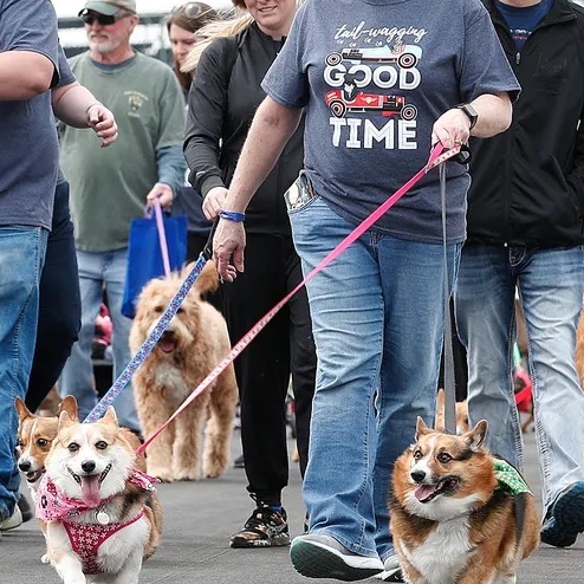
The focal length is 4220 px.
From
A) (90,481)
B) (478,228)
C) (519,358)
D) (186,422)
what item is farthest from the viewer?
(519,358)

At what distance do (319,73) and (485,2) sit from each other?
10.3 ft

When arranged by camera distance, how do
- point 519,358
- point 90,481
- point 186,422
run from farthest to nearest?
point 519,358, point 186,422, point 90,481

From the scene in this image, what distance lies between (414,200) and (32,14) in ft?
9.89

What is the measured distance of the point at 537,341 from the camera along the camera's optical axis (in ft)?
49.9

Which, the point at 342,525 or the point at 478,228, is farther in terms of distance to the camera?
the point at 478,228

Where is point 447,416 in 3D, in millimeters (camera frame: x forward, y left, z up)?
(12307, -453, -363)

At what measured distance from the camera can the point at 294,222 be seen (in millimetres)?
13118

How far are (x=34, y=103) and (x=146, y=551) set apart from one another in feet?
11.9

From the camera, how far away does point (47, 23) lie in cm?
1539

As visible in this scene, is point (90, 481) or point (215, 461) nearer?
point (90, 481)

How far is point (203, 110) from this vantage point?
15.6 m

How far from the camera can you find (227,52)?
15.6m

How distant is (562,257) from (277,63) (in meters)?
2.39

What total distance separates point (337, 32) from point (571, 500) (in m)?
2.46

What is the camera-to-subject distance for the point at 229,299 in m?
15.4

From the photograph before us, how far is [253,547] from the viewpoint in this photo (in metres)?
15.2

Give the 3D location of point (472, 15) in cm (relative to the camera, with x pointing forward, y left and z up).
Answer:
(1262, -54, 83)

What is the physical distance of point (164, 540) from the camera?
15.7 m

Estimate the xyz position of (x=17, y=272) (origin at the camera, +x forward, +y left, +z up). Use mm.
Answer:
(15260, 996, 71)

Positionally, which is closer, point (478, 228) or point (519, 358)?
point (478, 228)

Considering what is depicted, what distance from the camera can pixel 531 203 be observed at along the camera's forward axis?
15.0m

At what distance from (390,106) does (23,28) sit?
2.98 metres
